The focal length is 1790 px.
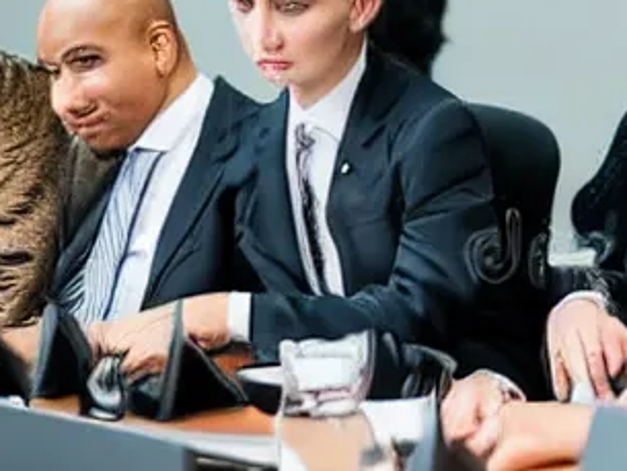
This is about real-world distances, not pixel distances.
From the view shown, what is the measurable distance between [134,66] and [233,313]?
0.50 metres

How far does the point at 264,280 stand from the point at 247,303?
0.77ft

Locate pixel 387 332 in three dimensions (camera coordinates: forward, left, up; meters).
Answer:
(2.48, -0.10, -0.13)

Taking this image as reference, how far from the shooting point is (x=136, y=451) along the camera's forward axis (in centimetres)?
133

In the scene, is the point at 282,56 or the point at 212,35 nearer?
the point at 282,56

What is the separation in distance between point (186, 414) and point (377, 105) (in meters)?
0.66

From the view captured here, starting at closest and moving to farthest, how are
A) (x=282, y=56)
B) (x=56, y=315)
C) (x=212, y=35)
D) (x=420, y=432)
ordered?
(x=420, y=432)
(x=56, y=315)
(x=282, y=56)
(x=212, y=35)

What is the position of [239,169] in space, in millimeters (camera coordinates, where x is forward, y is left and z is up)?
(2750, 113, 101)

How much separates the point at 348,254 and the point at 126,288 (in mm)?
385

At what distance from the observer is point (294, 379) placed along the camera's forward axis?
176 centimetres

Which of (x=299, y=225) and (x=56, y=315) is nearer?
(x=56, y=315)

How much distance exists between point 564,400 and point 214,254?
694 mm

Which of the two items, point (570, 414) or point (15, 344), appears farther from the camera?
point (15, 344)

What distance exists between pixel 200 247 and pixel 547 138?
558 mm

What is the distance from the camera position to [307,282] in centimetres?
269

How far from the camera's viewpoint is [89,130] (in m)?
2.86

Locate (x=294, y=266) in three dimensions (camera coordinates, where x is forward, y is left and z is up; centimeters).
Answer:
(270, 3, -5)

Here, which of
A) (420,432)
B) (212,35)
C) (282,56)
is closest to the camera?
(420,432)

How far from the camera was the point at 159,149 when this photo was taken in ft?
9.27

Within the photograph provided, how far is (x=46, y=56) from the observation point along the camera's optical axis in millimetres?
2850

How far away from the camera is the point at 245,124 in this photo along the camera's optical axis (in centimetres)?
279

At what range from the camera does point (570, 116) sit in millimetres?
3066

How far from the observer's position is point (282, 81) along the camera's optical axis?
2.65 metres
